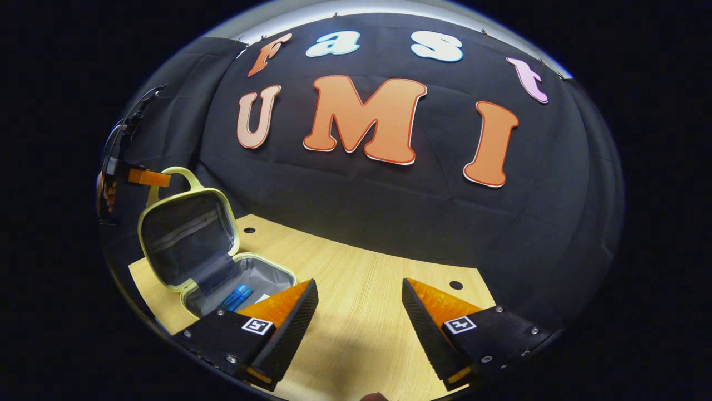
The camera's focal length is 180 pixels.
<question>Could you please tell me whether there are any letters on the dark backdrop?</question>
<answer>Yes, there are several letters on the dark backdrop.</answer>
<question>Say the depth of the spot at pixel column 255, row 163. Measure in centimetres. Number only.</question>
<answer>64.6</answer>
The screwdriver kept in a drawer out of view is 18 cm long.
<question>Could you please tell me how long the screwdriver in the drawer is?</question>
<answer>It is 18 cm long.</answer>
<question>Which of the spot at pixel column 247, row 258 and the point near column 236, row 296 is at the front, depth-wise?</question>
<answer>point near column 236, row 296</answer>
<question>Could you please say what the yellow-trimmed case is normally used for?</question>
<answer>It is normally used for storing and carrying small items.</answer>
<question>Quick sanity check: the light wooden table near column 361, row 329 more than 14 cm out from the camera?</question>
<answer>yes</answer>
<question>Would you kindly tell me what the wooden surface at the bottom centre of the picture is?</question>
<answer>It appears to be a light wooden tabletop.</answer>
